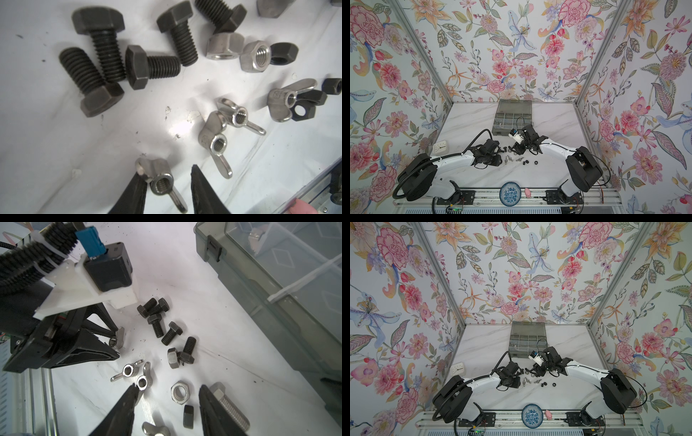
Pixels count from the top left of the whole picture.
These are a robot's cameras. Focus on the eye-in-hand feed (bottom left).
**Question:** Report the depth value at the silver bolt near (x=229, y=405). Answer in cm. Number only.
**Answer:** 13.8

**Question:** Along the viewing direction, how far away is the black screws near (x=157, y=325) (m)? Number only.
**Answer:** 0.191

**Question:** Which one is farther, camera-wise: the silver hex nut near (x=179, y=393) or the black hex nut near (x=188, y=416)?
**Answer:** silver hex nut

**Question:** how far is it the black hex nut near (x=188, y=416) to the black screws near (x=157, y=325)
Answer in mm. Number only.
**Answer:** 119

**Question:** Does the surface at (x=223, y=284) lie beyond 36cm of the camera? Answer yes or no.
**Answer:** no

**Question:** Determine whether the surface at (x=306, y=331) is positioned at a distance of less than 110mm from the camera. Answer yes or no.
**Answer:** no

